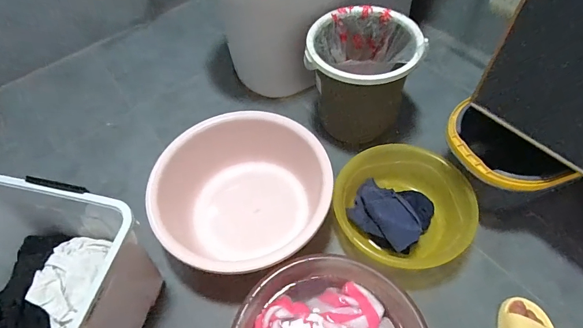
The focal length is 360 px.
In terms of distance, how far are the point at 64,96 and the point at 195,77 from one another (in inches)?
16.38

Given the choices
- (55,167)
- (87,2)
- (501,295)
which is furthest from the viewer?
(87,2)

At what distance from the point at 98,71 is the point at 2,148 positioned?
0.366 metres

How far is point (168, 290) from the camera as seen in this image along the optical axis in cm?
76.8

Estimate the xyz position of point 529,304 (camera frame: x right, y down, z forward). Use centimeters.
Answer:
(47.1, 27.7, 70.7)

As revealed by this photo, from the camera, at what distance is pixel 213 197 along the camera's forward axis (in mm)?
851

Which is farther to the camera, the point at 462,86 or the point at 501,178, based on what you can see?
the point at 462,86

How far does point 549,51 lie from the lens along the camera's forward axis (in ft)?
1.869

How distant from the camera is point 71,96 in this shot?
1139 mm

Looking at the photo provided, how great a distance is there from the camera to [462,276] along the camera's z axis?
780mm

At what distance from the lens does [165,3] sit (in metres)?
1.404

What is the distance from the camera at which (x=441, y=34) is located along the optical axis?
1.225 m

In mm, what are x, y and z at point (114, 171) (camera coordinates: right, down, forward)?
(-506, 22, 1024)

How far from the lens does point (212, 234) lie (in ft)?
2.795

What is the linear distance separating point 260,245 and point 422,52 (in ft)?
1.887

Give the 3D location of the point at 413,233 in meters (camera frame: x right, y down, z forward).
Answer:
(0.260, 0.148, 0.767)

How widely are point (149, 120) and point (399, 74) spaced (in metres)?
0.749

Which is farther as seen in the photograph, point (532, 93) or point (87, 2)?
point (87, 2)

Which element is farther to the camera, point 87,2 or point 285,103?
point 87,2

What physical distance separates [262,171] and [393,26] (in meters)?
0.477

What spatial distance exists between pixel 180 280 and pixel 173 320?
8.2cm

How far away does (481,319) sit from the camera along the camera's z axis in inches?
29.02

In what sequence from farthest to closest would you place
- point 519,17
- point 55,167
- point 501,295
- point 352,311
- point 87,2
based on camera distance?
point 87,2 > point 55,167 > point 501,295 > point 352,311 > point 519,17
